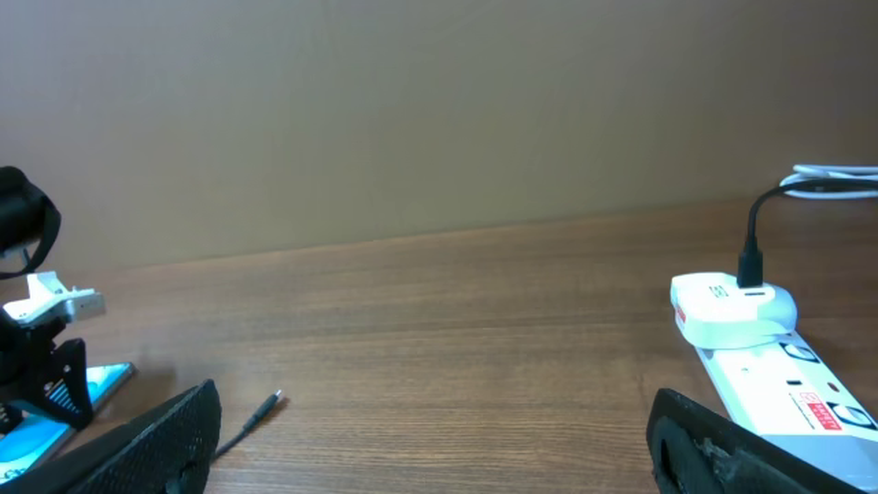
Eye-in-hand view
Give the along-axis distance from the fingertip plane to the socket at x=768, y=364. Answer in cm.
15.6 centimetres more.

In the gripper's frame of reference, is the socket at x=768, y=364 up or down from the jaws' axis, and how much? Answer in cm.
Move the gripper 11.6 centimetres down.

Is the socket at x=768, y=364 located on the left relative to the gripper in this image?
nope

